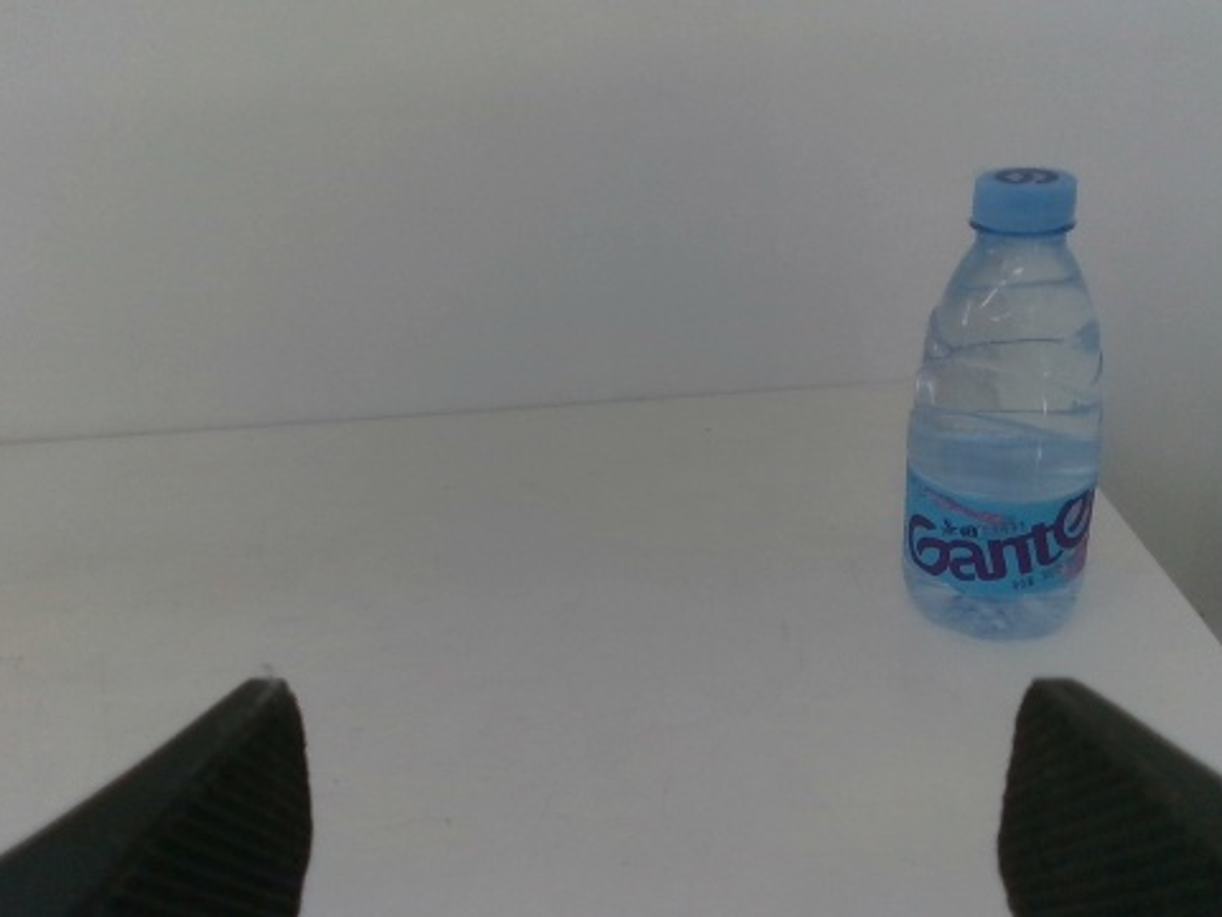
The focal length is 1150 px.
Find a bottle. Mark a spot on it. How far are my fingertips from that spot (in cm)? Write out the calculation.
Where the fingertips would meet: at (650, 775), depth ≈ 11.9 cm
Bottle: at (1006, 398), depth ≈ 37.8 cm
Ahead = object depth − fingertip depth = 37.8 − 11.9 = 25.9 cm
Right of the fingertips ≈ 13.3 cm
Down from the fingertips ≈ -5.4 cm
Distance = √(ahead² + right² + down²) = √(25.9² + 13.3² + (-5.4)²) = 29.6 cm
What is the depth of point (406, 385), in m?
0.62
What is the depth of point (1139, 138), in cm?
56.2
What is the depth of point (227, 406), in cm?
62.6
